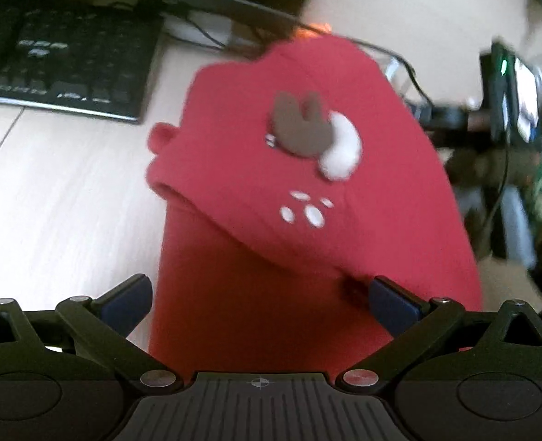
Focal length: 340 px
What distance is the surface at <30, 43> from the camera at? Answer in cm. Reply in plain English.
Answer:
Maybe 22.4 centimeters.
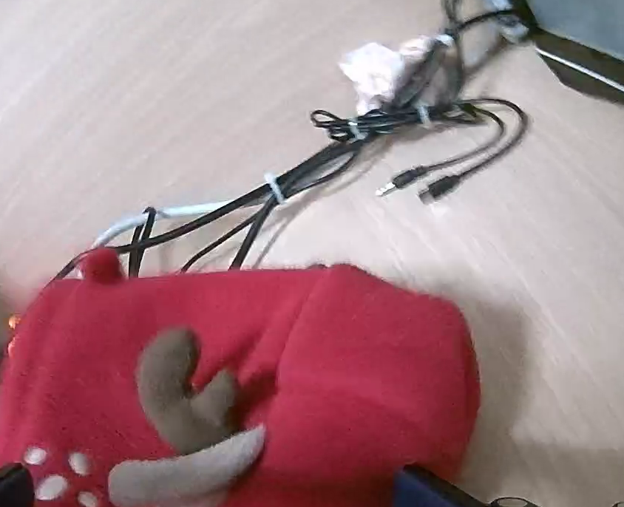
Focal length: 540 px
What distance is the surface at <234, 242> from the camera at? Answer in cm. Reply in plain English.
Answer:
Maybe 40.8 centimeters.
